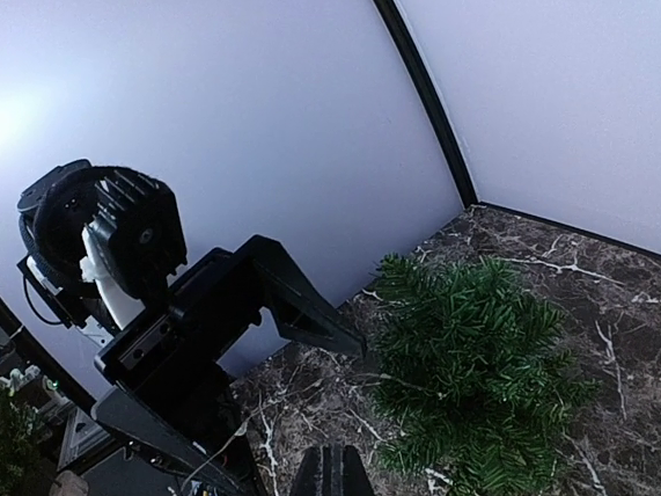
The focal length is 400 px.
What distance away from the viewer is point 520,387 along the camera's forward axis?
262 mm

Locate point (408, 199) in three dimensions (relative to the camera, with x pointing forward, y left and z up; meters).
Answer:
(0.910, -0.180, 0.112)

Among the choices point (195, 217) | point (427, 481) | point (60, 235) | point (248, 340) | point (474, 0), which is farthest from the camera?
point (248, 340)

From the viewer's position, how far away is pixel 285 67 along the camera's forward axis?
72.4 cm

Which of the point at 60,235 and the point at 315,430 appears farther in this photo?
the point at 315,430

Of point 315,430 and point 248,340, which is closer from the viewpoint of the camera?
point 315,430

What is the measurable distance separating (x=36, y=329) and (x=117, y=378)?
0.681 m

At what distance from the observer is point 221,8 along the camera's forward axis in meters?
0.644

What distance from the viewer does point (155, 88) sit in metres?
0.639

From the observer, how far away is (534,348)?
0.952 ft

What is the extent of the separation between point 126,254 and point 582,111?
66.1 centimetres

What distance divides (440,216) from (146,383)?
0.872 metres

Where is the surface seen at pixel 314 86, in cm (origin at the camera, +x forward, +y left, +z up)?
(75.6, 3.2, 32.5)

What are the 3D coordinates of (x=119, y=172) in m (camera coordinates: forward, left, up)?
(0.143, 0.085, 0.031)

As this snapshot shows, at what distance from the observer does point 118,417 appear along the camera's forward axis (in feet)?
0.474

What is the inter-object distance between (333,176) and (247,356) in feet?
1.399

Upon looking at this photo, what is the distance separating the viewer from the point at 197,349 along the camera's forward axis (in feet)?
0.671

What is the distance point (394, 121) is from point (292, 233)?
0.336 meters

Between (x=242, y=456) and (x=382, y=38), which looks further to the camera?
(x=382, y=38)

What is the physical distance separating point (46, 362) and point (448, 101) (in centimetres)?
103.4

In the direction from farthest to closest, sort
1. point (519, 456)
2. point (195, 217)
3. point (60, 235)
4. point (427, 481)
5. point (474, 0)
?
point (195, 217), point (474, 0), point (427, 481), point (519, 456), point (60, 235)

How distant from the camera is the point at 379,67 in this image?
2.625 ft

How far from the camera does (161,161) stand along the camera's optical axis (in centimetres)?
67.5
